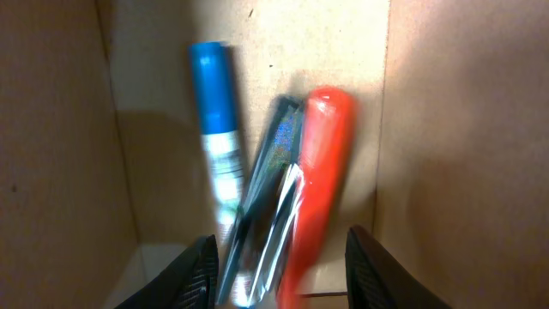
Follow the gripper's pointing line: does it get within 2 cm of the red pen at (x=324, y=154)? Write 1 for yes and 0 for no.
0
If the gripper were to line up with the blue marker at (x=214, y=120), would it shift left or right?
Left, that's it.
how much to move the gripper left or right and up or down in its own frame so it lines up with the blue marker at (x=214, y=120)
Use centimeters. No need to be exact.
Go 3 cm to the left and 3 cm up.
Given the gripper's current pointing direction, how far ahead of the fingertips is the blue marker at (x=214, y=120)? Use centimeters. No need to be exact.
Close to 5 cm.
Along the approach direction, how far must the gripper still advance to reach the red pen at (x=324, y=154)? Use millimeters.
Close to 41 mm.
